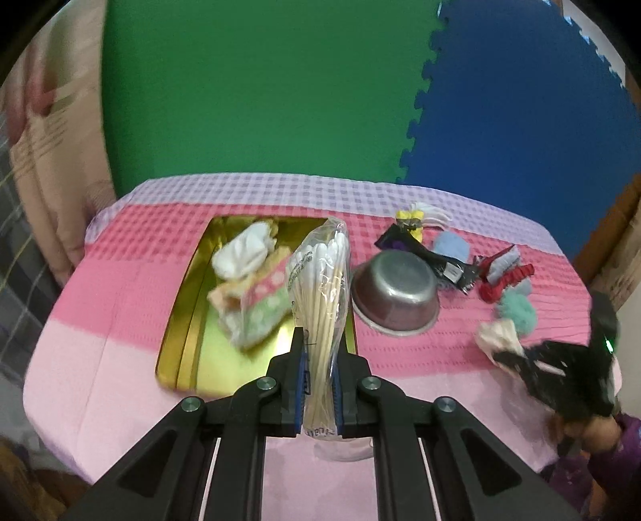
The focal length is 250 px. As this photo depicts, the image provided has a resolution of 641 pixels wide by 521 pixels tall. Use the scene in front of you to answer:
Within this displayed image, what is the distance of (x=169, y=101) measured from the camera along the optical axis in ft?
1.243

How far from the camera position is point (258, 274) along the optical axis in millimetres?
272

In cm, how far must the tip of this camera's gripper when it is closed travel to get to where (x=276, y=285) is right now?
15.0

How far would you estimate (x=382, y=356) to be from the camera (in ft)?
0.830

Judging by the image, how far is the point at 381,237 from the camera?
1.247 feet

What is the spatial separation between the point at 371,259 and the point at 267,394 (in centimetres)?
24.7

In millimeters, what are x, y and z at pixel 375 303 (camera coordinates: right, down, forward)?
(64, 35, 276)

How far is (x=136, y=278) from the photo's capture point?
28.8 centimetres

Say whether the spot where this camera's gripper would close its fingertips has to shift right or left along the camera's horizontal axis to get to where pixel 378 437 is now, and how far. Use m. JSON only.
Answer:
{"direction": "right", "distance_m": 0.017}

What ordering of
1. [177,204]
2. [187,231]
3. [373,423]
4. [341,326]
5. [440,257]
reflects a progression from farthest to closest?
[177,204], [187,231], [440,257], [341,326], [373,423]

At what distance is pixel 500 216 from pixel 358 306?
52.4cm

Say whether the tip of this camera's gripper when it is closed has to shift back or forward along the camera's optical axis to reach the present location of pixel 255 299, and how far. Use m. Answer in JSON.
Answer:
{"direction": "forward", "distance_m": 0.120}

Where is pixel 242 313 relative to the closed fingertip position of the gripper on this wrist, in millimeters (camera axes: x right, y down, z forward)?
(-69, 3, 88)

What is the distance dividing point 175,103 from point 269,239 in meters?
0.430

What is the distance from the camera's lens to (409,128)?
1.463 feet

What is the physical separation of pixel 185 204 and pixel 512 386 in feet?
2.011

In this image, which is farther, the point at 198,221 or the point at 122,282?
the point at 198,221

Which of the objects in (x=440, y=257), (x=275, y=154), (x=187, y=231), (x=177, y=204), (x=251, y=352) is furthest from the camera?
(x=275, y=154)

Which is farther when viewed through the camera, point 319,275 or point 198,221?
point 198,221

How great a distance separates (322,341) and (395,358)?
175 millimetres

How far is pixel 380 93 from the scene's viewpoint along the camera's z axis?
39.3 cm

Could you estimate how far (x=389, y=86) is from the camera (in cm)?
37.9

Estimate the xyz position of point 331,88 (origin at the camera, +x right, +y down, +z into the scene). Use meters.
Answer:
(0.026, -0.366, 0.392)

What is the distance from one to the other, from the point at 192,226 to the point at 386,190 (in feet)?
1.296

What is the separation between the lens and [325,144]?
1.576ft

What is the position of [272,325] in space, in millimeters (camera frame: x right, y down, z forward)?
(-48, 55, 249)

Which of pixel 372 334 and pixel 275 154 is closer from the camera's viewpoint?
pixel 372 334
